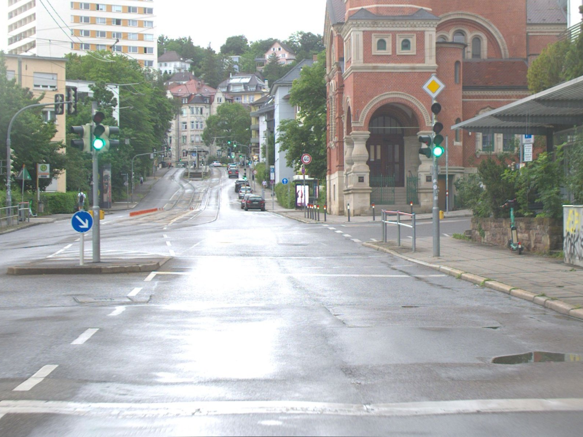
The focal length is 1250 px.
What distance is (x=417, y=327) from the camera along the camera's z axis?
1388 centimetres

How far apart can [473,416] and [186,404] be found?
199cm

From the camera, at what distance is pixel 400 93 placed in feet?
220

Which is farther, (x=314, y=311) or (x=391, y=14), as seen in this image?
(x=391, y=14)

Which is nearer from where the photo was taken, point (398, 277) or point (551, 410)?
point (551, 410)

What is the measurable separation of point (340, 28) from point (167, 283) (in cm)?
6084

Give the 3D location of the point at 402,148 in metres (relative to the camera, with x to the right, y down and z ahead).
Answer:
(6.29, -3.93, 71.10)

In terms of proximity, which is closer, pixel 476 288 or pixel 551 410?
pixel 551 410

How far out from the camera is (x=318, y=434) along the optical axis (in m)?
7.74

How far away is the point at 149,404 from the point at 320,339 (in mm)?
4216

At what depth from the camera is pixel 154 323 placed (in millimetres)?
14127

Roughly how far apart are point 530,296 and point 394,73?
49459mm

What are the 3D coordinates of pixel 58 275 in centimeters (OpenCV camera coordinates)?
(-426, 103, 2279)

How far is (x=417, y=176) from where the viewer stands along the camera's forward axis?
71.1m

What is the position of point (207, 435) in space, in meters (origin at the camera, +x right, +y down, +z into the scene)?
(-0.51, 1.30, 7.52)

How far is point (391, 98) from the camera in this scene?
66923 mm

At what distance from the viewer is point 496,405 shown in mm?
8793

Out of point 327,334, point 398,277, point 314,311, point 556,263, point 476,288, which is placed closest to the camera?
point 327,334

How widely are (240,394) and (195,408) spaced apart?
0.75m

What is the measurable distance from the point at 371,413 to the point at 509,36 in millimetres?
69184

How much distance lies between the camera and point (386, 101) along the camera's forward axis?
6694 cm

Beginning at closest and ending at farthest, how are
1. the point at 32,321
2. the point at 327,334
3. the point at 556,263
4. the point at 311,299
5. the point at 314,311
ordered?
the point at 327,334
the point at 32,321
the point at 314,311
the point at 311,299
the point at 556,263

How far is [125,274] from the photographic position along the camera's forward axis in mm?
23195
